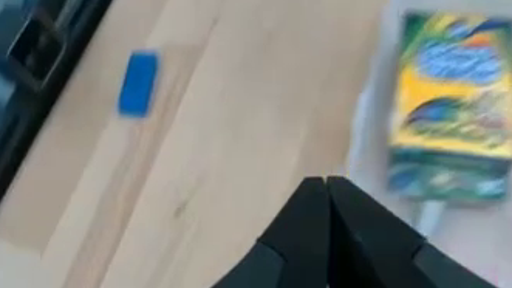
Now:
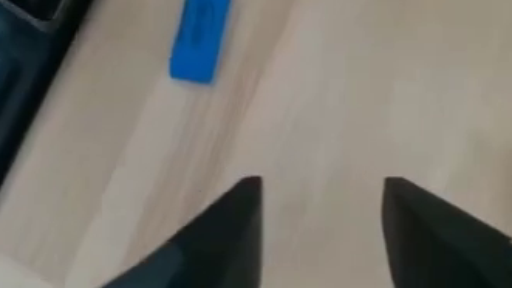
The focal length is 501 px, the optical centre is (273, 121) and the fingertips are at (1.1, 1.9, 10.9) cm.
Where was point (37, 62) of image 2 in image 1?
[29, 115]
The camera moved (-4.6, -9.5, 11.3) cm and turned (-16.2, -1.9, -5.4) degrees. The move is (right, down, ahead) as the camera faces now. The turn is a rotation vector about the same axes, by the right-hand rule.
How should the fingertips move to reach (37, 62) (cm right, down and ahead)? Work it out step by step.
Match in image 1: (29, 115)
Lens distortion: small
Without the rotation = (29, 115) rotated by (16.2, 1.9, 5.4) degrees = (46, -53)
Shift in y = -53 − 62 = -115 px
Pixels from centre = -53 − 121 = -174 px
Depth = (focal length × move down − pixels from centre × move ahead) ÷ shift = (501 × (-9.5) − (-174) × 11.3) ÷ (-115) = (-4759.5 − (-1966.2)) ÷ (-115) = -2793.3 ÷ (-115) = 24.3 cm
Right of the camera = (x − centre x) × depth ÷ focal length = (37 − 273) × 24.3 ÷ 501 = -11.4 cm
Down from the camera = (y − centre y) × depth ÷ focal length = (62 − 121) × 24.3 ÷ 501 = -2.9 cm
From the fingertips = (right, down, depth) − fingertips = (-11.4, -2.9, 24.3) − (1.1, 1.9, 10.9) = (-12.5, -4.8, 13.4) cm
Between the fingers? no
